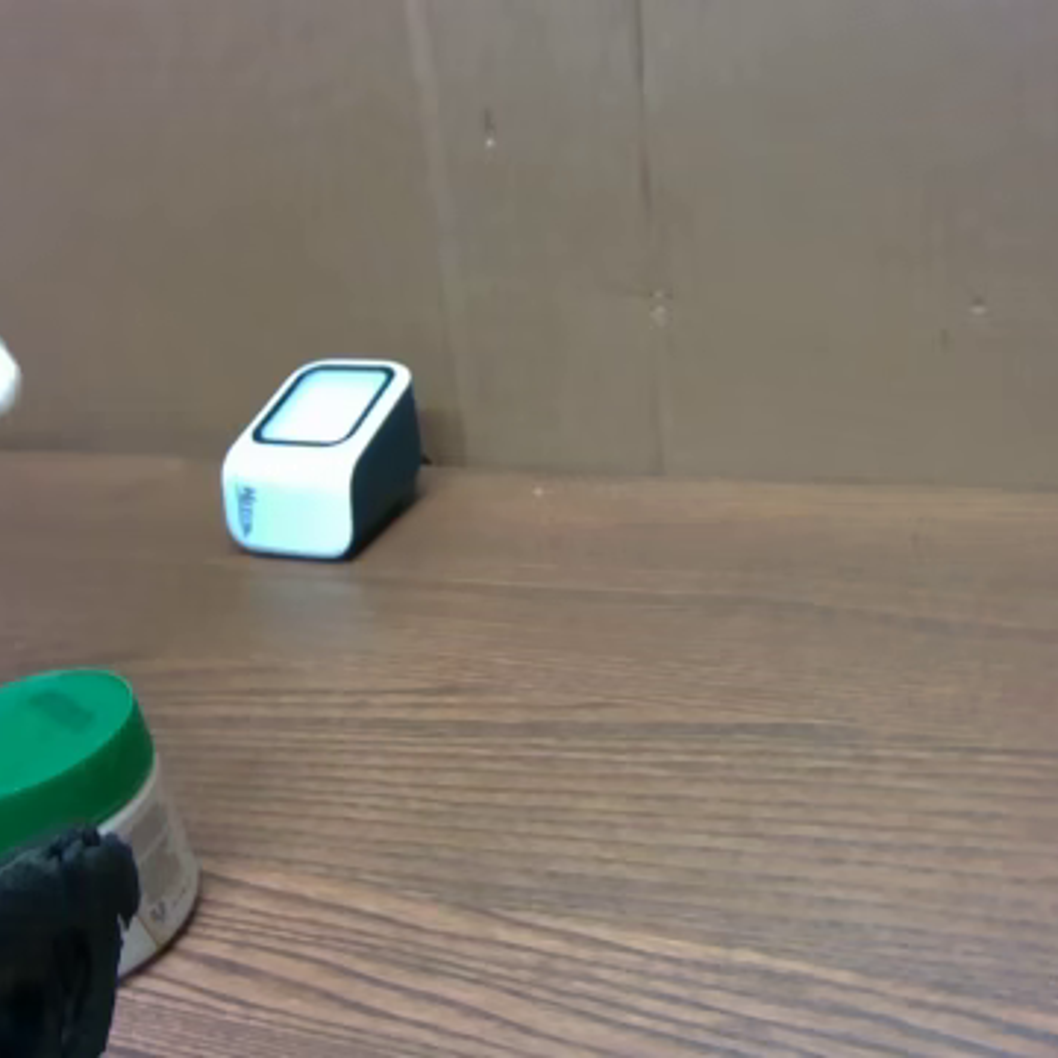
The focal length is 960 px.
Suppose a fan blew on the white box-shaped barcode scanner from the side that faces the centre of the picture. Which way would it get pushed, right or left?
left

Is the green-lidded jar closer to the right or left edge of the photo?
left

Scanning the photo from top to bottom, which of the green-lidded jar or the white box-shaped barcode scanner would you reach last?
the green-lidded jar

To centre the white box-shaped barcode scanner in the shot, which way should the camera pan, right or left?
left

